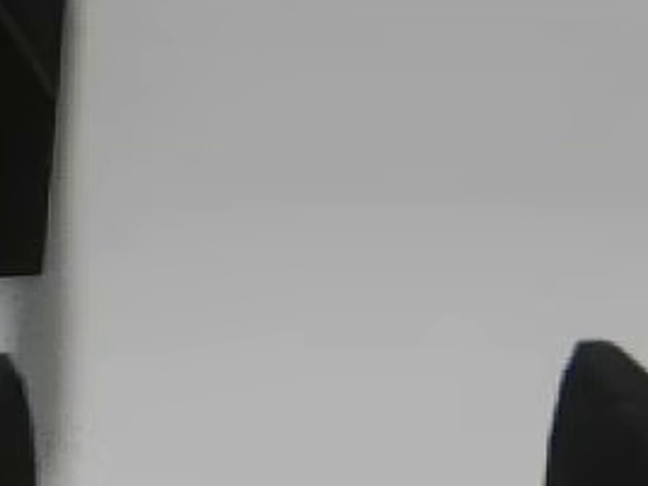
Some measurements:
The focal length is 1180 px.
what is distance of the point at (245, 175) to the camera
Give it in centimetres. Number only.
43.0

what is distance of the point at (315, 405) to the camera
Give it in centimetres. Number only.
37.8

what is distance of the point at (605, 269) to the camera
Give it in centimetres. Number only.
40.7

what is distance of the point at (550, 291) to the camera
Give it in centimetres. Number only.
40.2

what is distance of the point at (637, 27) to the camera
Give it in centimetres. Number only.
47.0

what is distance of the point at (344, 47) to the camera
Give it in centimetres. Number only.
46.4

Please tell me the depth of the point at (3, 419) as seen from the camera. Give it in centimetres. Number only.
10.8

